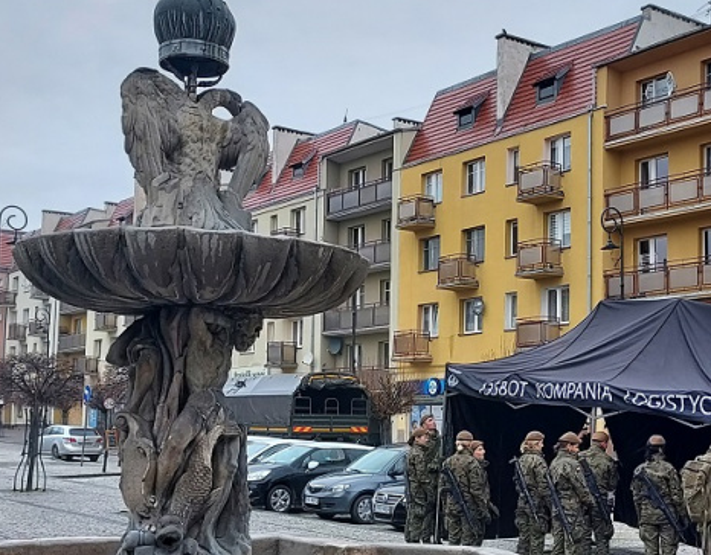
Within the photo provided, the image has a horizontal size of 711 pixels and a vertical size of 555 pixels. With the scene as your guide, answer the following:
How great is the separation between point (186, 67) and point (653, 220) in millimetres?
28317

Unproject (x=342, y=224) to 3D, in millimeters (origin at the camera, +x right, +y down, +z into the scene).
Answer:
(-540, -2222, 46983)

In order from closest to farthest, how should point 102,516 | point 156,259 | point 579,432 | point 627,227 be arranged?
point 156,259
point 579,432
point 102,516
point 627,227

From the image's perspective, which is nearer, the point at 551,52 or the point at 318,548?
the point at 318,548

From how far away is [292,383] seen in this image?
3521 cm

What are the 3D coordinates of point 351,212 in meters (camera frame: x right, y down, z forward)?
(-0.14, -2.65, 45.37)

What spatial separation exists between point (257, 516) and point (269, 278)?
640 inches

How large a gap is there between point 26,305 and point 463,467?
225ft

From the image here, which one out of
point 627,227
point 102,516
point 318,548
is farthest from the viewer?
point 627,227

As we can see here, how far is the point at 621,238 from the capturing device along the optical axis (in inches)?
1342

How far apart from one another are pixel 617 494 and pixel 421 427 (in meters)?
3.46

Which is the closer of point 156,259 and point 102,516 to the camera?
point 156,259

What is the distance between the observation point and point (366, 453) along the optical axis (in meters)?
23.4

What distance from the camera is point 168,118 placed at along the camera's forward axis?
6.67m

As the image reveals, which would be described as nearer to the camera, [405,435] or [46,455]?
[405,435]

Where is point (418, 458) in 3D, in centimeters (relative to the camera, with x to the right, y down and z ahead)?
(81, 230, 1385)

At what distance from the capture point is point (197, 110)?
6721 millimetres

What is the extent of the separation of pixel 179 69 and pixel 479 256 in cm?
3285

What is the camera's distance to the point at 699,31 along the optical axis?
31930 millimetres

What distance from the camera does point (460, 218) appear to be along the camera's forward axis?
1584 inches

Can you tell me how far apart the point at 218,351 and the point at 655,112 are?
95.7 feet

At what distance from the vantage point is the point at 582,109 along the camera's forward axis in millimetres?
35673

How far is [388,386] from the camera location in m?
35.1
